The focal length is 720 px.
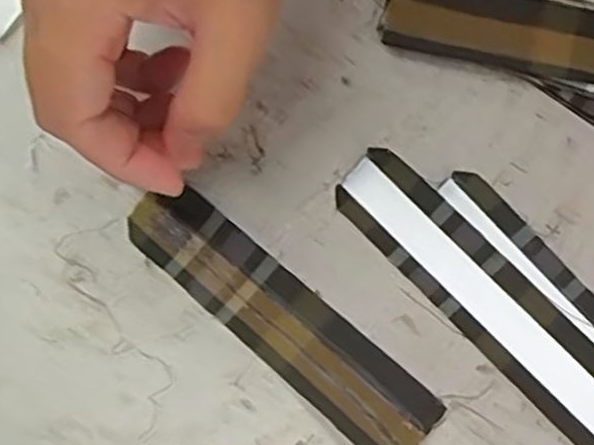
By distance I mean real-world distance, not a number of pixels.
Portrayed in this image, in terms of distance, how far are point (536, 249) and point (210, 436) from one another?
5.51 inches

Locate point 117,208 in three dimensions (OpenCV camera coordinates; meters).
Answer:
(-0.067, -0.004, 0.303)

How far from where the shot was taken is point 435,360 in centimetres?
26.0

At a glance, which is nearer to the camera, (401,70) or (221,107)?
(221,107)

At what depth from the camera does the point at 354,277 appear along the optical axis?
276 mm

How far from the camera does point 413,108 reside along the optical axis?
11.28 inches

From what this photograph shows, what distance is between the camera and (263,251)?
28.5 centimetres

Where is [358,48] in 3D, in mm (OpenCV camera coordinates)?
(26, -70, 296)

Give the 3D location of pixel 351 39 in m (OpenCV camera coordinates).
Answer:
(0.023, -0.073, 0.298)

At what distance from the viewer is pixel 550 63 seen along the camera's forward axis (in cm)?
26.5

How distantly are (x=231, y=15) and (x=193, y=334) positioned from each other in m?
0.117

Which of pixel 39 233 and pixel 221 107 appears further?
pixel 39 233

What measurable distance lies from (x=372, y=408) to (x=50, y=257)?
138 mm

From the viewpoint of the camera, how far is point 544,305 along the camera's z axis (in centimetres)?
25.3

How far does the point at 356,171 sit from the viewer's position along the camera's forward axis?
0.284m

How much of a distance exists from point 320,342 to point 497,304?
68mm

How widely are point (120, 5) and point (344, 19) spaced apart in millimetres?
99

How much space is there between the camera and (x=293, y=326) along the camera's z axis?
0.275 metres

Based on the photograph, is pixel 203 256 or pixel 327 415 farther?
pixel 203 256

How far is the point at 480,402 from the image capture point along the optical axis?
253 mm

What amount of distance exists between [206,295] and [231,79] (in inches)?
3.32
